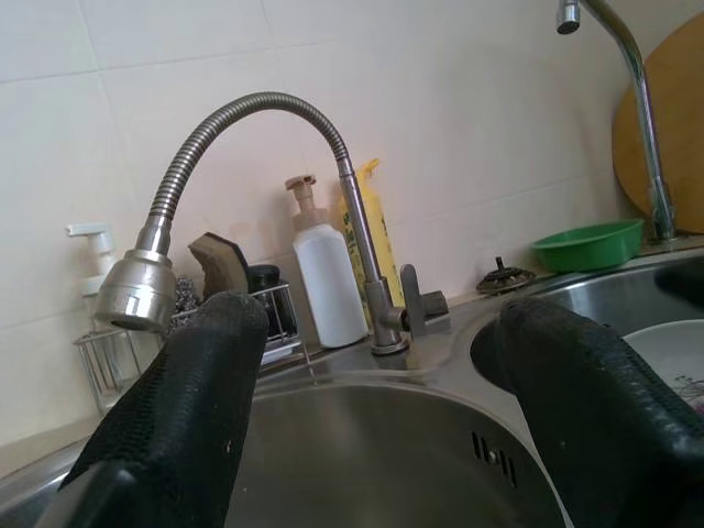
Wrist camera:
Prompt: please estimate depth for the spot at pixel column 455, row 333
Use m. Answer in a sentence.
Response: Relative to the camera, the spot at pixel column 455, row 333 sits at a depth of 0.471 meters.

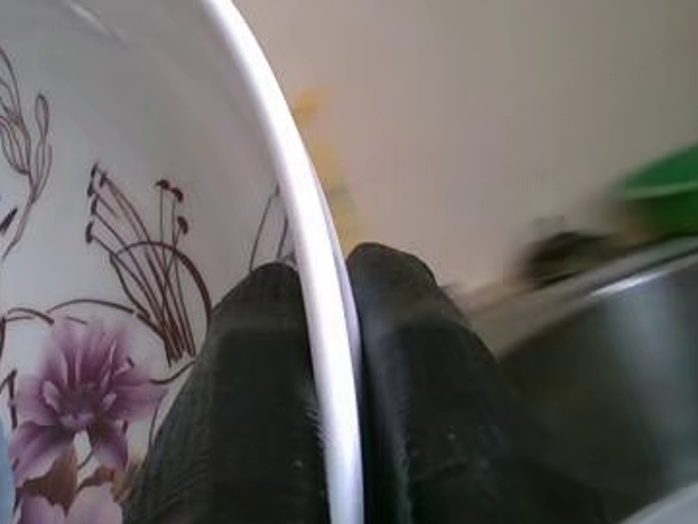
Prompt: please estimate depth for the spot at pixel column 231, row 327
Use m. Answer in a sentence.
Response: Relative to the camera, the spot at pixel column 231, row 327 sits at a depth of 0.074 meters.

